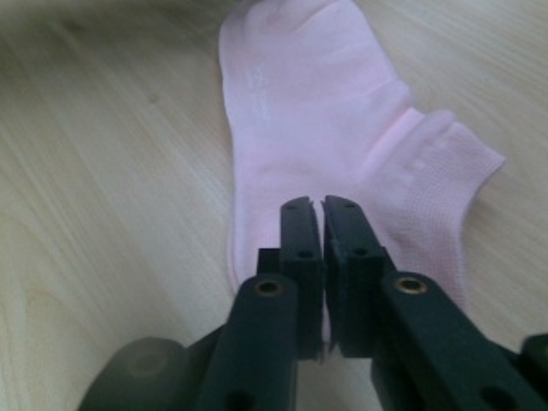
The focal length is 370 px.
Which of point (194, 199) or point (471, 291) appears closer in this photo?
point (471, 291)

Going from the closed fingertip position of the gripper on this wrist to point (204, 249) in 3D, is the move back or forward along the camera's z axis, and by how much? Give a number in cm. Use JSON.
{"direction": "forward", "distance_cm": 2.5}

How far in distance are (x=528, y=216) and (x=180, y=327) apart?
0.427 ft

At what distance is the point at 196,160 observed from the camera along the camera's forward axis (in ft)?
0.526

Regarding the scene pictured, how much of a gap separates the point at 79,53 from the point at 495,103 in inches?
8.49

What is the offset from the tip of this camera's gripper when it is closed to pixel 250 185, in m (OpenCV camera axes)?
(-0.021, -0.014, 0.027)

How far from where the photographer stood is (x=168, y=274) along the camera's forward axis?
0.437 feet

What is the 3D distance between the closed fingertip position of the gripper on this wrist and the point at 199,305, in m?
0.048

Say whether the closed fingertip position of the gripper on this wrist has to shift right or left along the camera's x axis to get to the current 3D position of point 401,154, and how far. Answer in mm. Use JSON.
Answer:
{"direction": "right", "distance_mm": 32}

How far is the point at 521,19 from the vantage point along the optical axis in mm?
196

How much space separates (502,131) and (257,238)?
11.7cm

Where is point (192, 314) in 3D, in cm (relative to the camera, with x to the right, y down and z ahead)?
(-2.7, 3.6, 12.5)

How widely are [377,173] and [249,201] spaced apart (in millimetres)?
46

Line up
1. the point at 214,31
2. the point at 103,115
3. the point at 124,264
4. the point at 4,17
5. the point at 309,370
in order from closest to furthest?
the point at 309,370
the point at 124,264
the point at 103,115
the point at 214,31
the point at 4,17

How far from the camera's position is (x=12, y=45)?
0.711 feet

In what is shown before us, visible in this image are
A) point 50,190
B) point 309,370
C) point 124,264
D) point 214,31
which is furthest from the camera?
point 214,31

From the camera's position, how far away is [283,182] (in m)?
0.136

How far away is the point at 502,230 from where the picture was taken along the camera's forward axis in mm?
132

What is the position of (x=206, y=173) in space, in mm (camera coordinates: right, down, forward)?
(-28, -13, 156)

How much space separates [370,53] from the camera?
0.548ft

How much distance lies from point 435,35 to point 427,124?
0.314 ft

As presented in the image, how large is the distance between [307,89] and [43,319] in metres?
0.135

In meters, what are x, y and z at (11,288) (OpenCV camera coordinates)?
(-0.094, 0.030, 0.135)

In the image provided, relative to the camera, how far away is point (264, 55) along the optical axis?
179 mm

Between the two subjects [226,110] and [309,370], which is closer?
[309,370]

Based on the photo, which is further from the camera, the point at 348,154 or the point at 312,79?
the point at 312,79

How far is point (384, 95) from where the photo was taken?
15.6cm
